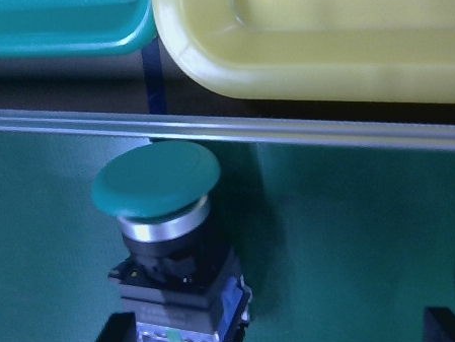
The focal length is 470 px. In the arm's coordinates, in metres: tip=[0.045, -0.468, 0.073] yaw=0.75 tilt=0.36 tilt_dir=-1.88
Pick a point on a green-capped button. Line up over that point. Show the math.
Green-capped button: at (157, 179)
Where the gripper would land: (284, 302)
Gap right in the picture ≈ -0.037 m
Gap up in the picture ≈ 0.051 m
Picture right, in the arm's axes = (cos(yaw), sin(yaw)) = (cos(0.75), sin(0.75)) = (0.732, 0.682)
Picture up, in the arm's axes = (-sin(yaw), cos(yaw)) = (-0.682, 0.732)
Move = gap right · picture right + gap up · picture up = -0.037 · (0.732, 0.682) + 0.051 · (-0.682, 0.732) = (-0.062, 0.012) m
Target = tip + move = (0.045, -0.468) + (-0.062, 0.012) = (-0.017, -0.456) m
Length of the move = √((-0.062)² + 0.012²) = 0.063 m
Lined up already (within 0.02 m)? 0.063 ≥ 0.02, so no
